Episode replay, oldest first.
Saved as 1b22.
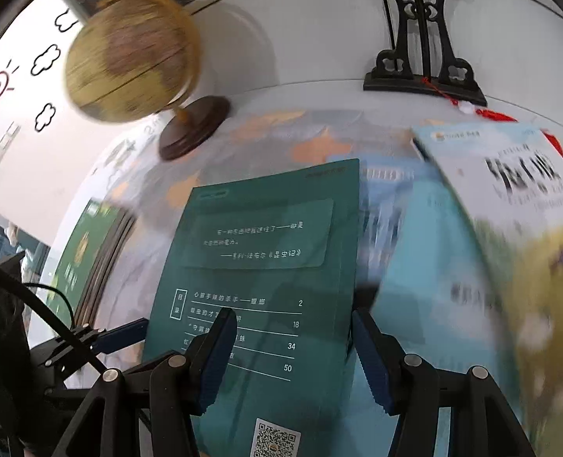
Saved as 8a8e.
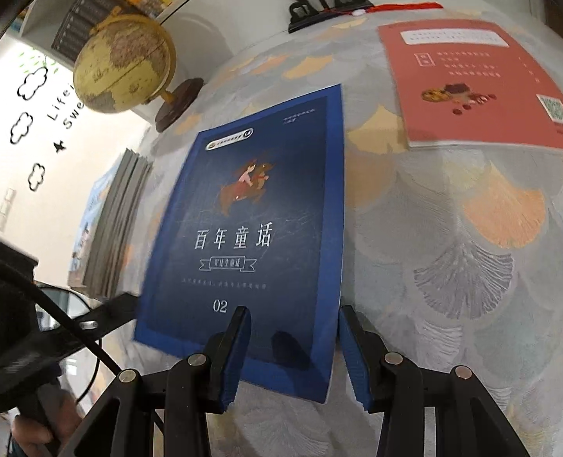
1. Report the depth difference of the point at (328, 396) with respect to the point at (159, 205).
-163 millimeters
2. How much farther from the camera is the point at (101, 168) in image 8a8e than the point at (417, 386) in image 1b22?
1260 millimeters
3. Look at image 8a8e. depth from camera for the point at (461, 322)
82 millimeters
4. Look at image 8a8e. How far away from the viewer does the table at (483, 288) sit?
81 millimeters
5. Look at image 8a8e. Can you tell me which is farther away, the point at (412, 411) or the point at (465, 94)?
the point at (465, 94)
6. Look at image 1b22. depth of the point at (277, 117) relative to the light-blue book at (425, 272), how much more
158 millimeters
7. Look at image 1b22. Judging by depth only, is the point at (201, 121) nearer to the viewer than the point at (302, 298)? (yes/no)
no
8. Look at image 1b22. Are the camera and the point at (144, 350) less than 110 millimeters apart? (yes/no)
no
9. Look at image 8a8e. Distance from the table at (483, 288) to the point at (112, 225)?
388 millimeters
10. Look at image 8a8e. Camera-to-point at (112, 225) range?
279 millimeters
